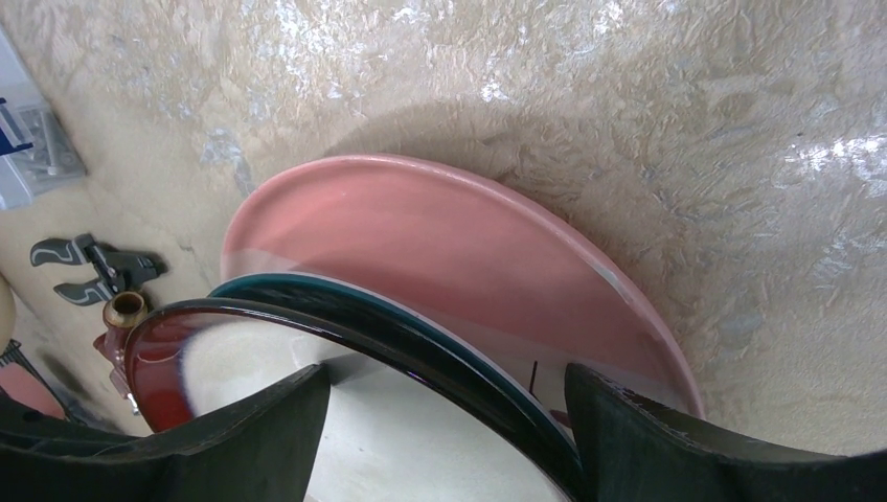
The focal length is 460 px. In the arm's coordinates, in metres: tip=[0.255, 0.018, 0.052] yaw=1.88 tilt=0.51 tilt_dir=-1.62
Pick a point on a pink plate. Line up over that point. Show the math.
Pink plate: at (392, 224)
Spot straight below the gripper: (471, 330)
Error right in the image ≈ -0.031 m
Error up in the image ≈ 0.033 m
Image right, in the arm's axes = (cos(yaw), sin(yaw)) = (cos(1.88), sin(1.88)) = (-0.304, 0.953)
Image up, in the arm's axes = (-sin(yaw), cos(yaw)) = (-0.953, -0.304)
Move = error right · image right + error up · image up = -0.031 · (-0.304, 0.953) + 0.033 · (-0.953, -0.304) = (-0.022, -0.040) m
New position = tip + move = (0.255, 0.018) + (-0.022, -0.040) = (0.233, -0.022) m
Distance to move = √((-0.022)² + (-0.040)²) = 0.046 m
Lined up already (within 0.02 m)? 0.046 ≥ 0.02, so no
